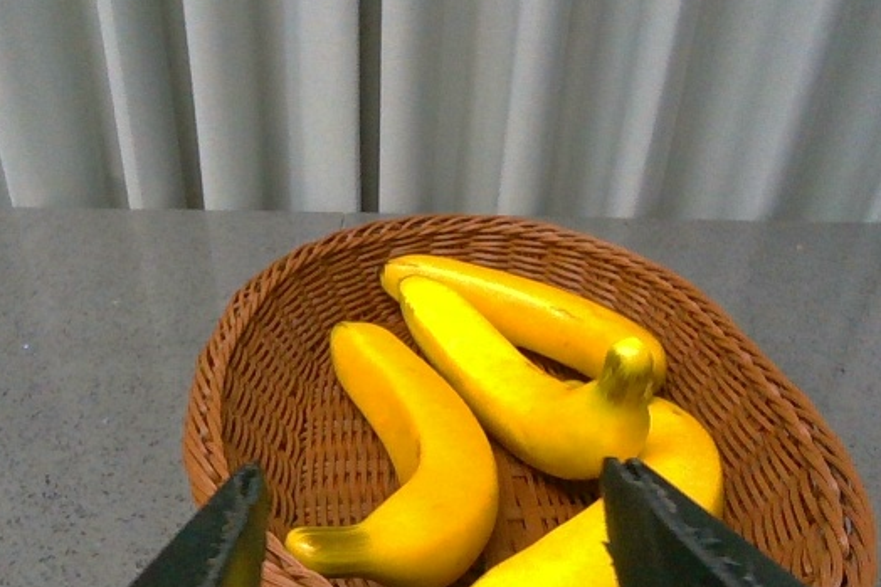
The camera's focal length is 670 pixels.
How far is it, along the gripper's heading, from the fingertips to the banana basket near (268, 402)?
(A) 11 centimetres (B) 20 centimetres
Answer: (B) 20 centimetres
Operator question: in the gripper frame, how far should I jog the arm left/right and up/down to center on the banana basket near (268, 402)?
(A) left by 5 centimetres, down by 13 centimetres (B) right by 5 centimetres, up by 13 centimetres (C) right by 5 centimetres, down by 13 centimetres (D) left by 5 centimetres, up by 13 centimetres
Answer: (A) left by 5 centimetres, down by 13 centimetres
